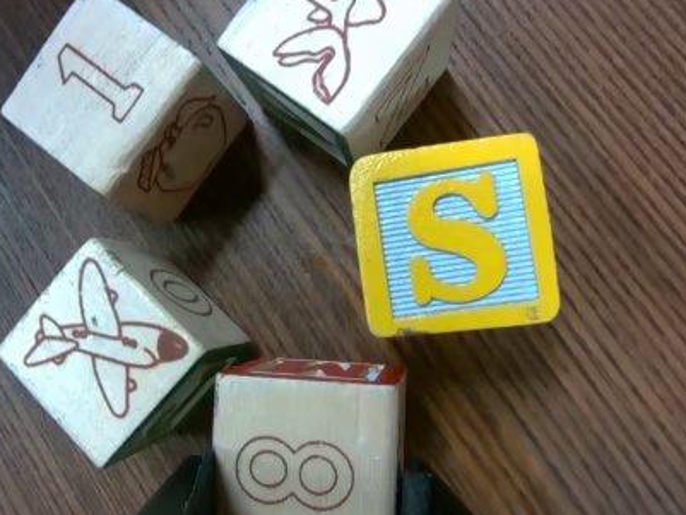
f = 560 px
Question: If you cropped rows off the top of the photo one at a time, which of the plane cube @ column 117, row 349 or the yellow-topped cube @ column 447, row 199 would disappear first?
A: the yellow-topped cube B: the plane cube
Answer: A: the yellow-topped cube

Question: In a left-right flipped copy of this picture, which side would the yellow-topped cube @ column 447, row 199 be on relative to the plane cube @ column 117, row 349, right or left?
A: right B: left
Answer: B: left

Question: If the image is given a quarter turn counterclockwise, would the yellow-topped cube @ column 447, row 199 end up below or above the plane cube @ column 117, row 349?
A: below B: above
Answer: B: above

